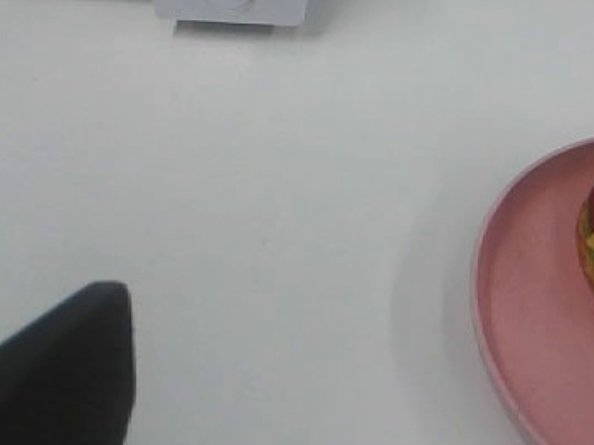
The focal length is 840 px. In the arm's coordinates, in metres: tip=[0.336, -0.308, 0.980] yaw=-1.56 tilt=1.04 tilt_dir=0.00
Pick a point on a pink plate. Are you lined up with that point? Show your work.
Pink plate: pixel (546, 336)
Spot straight below the gripper: below the picture
Error right in the picture ≈ 0.072 m
Error up in the picture ≈ 0.112 m
Picture right, in the arm's axes = (cos(yaw), sin(yaw)) = (cos(-1.56), sin(-1.56)) = (0.011, -1.000)
Picture up, in the arm's axes = (-sin(yaw), cos(yaw)) = (1.000, 0.011)
Move = error right × picture right + error up × picture up = 0.072 × (0.011, -1.000) + 0.112 × (1.000, 0.011) = (0.113, -0.071) m
Target = tip + move = (0.336, -0.308) + (0.113, -0.071) = (0.449, -0.379) m
Length of the move = √(0.113² + (-0.071)²) = 0.133 m
Lined up (within 0.02 m)? 0.133 ≥ 0.02, so no
